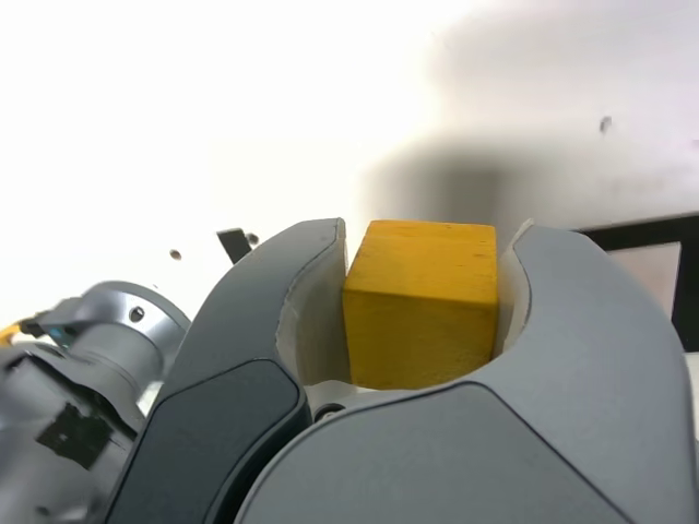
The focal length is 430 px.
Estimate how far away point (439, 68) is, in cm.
20.4
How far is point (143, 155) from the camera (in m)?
0.26
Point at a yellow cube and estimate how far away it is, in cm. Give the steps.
Pixel: (397, 330)
Edges: (343, 305), (496, 302)
Apparent span = √((496 − 343)² + (305 − 302)²) = 153 px
Real span ≈ 3.7 cm
Distance = focal length × real span ÷ apparent span = 430 × 3.7 ÷ 153 = 10.4 cm
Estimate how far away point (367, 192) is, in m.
0.25
